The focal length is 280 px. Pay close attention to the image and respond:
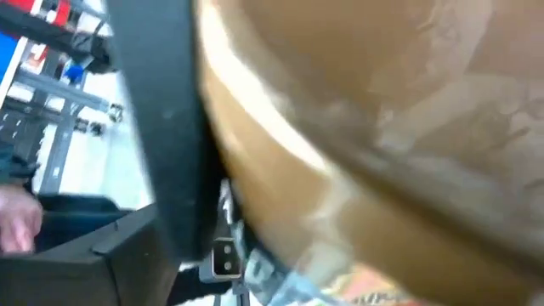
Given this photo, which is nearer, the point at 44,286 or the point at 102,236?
the point at 44,286

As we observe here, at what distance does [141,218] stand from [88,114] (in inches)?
150.41

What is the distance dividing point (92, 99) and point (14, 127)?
712 millimetres

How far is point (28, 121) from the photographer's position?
107.80 inches

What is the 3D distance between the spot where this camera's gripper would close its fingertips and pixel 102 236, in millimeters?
67

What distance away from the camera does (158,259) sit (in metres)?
0.08

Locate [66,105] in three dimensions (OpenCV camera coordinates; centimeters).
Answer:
(-228.3, -54.4, 304.3)

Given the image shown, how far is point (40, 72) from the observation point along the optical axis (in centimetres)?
285.1

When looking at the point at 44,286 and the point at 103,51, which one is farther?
the point at 103,51

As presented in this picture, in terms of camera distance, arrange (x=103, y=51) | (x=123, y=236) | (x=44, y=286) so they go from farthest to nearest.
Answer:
(x=103, y=51)
(x=123, y=236)
(x=44, y=286)

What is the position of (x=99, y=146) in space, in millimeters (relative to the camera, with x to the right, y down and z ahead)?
(-1987, -94, 3166)

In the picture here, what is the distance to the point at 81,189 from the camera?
2938 mm

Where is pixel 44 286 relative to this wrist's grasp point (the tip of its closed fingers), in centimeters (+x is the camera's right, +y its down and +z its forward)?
(-4.7, 0.3, -6.5)

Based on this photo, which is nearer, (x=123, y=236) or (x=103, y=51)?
(x=123, y=236)

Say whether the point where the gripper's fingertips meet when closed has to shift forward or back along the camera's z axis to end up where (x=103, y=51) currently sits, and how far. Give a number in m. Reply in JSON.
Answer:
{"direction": "forward", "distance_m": 0.446}

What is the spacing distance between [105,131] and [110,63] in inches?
122.92

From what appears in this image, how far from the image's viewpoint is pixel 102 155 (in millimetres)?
3053

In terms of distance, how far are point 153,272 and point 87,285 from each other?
0.086 ft

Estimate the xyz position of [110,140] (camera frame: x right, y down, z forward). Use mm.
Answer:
(-1783, -156, 3039)

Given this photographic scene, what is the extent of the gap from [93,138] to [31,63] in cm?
91.6

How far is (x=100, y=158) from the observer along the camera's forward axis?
3066 mm

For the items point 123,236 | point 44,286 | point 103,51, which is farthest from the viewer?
point 103,51

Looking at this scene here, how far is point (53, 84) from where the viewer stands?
2757mm

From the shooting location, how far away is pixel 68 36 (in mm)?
543

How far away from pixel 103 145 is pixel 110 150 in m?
0.28

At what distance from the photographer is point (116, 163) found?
2.76 m
